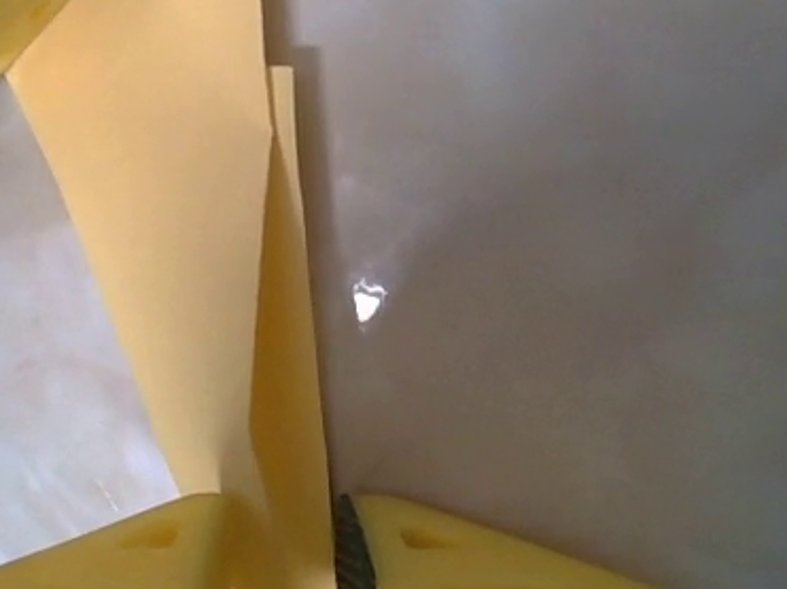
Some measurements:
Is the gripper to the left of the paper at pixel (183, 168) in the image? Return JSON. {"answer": false}
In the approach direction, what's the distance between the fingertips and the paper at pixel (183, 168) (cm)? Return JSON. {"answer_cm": 1.7}
